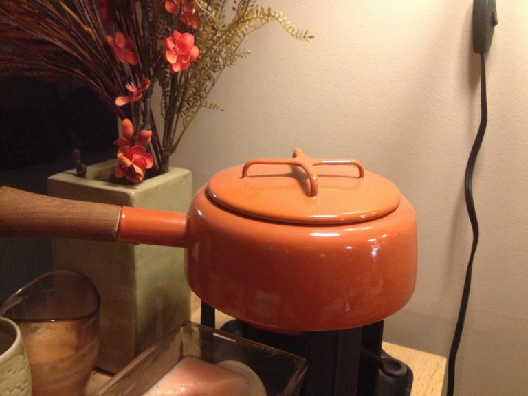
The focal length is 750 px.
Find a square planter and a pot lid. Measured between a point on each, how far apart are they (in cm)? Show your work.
Square planter: pixel (128, 267), depth: about 69.0 cm
Pot lid: pixel (304, 191), depth: about 58.9 cm
Gap across the image: about 17.3 cm
Depth gap = 69.0 - 58.9 = 10.1 cm
Straight-line distance = sqrt(gap across the image^2 + depth gap^2) = sqrt(17.3^2 + 10.1^2) = 20.0 cm
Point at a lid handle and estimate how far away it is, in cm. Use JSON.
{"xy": [305, 165], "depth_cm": 61.3}
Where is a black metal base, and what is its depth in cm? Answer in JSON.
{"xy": [335, 359], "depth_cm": 61.4}
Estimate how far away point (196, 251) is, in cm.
59.3
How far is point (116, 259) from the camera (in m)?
0.69
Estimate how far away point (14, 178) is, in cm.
80.7
